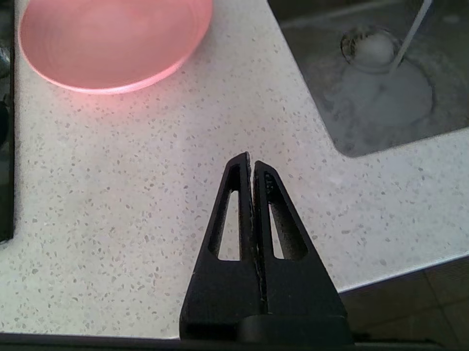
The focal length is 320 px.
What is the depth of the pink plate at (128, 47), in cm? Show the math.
True span ≈ 18.4 cm
Edges: (20, 47), (196, 47)
Span in pixels = 196 - 20 = 176 px
Depth = focal length · true span / span in pixels = 320 · 18.4 / 176 = 33.5 cm
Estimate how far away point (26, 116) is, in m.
0.315
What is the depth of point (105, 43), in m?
0.346
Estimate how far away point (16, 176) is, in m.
0.288
